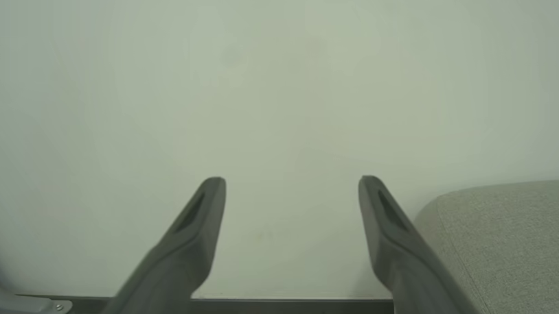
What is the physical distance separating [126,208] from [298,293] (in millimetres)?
376

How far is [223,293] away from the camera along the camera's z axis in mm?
714

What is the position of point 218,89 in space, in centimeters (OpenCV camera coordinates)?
(-9.1, -10.4, 54.6)

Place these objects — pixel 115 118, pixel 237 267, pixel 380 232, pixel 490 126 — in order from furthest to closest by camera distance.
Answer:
pixel 237 267 > pixel 115 118 > pixel 490 126 > pixel 380 232

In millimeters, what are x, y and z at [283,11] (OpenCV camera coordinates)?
(8, -200, 485)

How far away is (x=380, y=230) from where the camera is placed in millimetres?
88

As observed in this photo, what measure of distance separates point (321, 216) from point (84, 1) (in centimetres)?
49.5

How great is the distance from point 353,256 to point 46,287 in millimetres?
694

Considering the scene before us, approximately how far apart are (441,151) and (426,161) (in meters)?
0.028

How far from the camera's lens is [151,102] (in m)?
0.573

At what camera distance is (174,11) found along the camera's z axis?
51.1 cm

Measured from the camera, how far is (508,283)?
28.1cm

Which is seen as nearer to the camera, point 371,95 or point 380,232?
point 380,232

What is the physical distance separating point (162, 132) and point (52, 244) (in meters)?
0.381

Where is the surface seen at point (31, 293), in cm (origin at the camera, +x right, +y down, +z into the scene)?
(-57.1, 31.4, 80.0)

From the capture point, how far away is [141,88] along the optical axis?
0.568m

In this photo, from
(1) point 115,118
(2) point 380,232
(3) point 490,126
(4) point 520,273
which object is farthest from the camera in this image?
(1) point 115,118

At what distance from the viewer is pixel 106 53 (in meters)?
0.554

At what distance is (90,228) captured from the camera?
0.697 metres

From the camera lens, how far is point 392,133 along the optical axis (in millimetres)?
524

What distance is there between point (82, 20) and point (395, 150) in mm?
516

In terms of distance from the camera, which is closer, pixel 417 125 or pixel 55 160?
pixel 417 125

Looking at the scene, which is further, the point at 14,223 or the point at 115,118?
the point at 14,223
